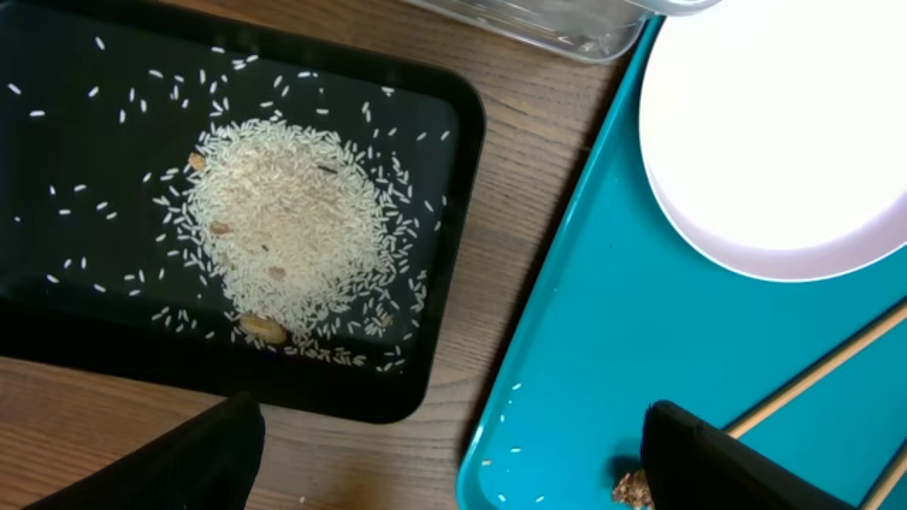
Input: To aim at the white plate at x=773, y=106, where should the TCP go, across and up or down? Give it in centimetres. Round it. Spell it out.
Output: Right seventeen centimetres; up four centimetres
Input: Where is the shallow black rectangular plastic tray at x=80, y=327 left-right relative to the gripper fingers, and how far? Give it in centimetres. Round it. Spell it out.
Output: Left twenty-two centimetres
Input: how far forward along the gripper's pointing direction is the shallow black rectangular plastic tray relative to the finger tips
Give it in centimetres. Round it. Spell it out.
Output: Fifteen centimetres
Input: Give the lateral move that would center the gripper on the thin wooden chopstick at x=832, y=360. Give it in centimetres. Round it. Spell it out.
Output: Right twenty-four centimetres
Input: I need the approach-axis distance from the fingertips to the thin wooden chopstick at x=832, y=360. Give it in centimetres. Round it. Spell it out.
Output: Sixteen centimetres
